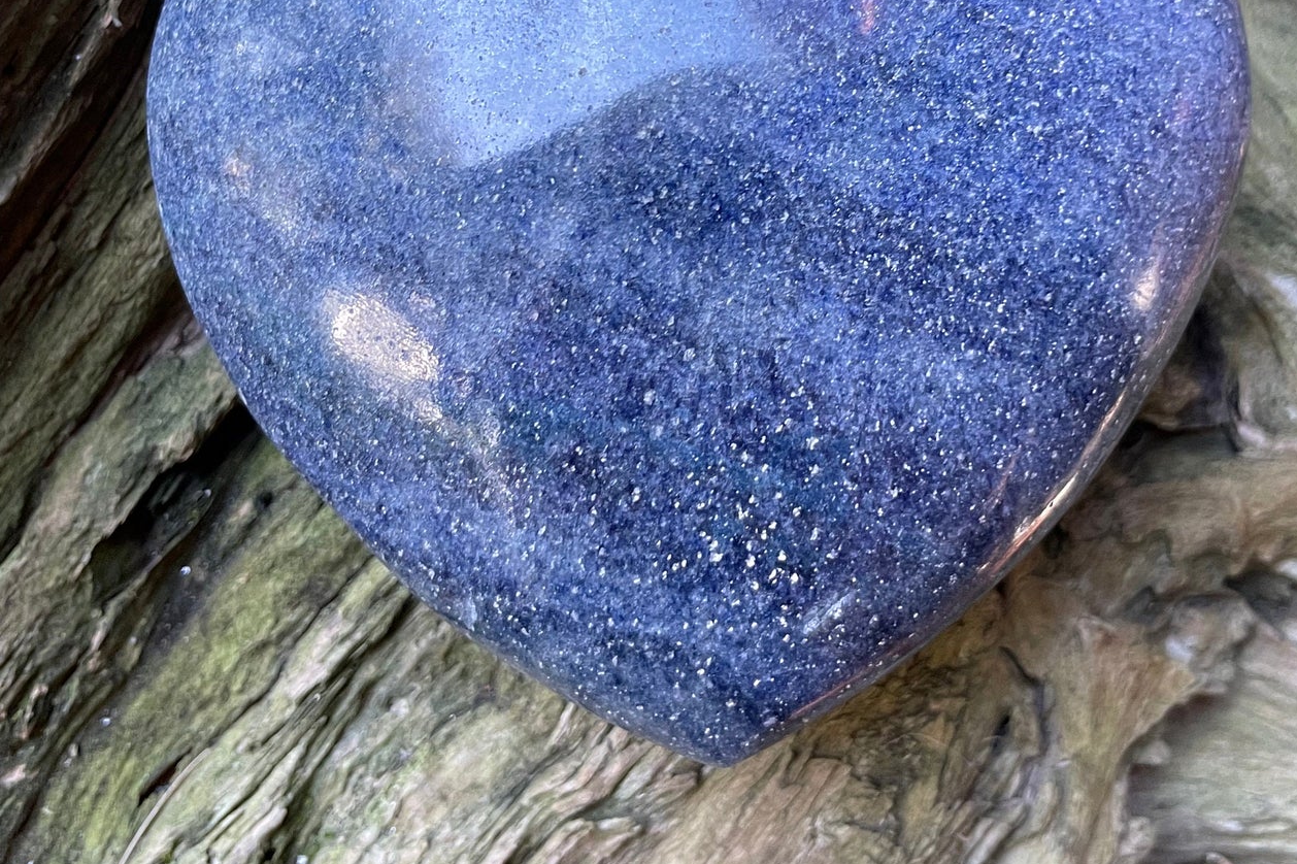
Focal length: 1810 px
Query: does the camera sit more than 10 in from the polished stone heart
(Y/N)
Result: N
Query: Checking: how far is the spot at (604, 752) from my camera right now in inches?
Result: Around 7.5 in
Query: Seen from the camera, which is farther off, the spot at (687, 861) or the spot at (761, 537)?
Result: The spot at (687, 861)
